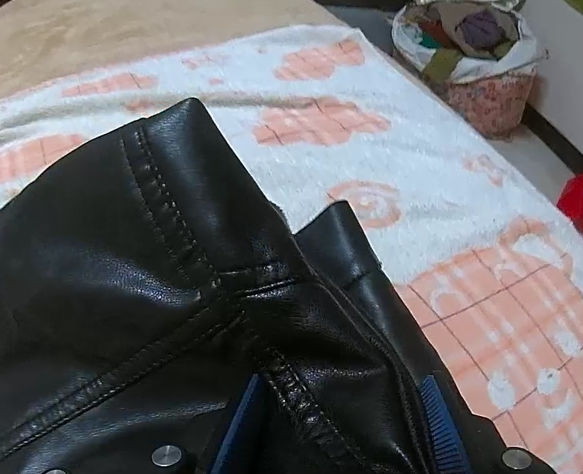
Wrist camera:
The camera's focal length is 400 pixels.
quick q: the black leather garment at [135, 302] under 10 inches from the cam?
Yep.

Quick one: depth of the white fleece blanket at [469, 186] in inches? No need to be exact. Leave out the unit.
14

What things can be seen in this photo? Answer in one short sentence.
A black leather garment, a white and peach patterned cloth, and a bundle of mixed fabrics in the background.

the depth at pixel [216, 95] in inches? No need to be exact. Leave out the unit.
16

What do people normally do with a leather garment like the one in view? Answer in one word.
Wear

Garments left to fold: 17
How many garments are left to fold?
17 garments

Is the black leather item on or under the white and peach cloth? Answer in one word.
On

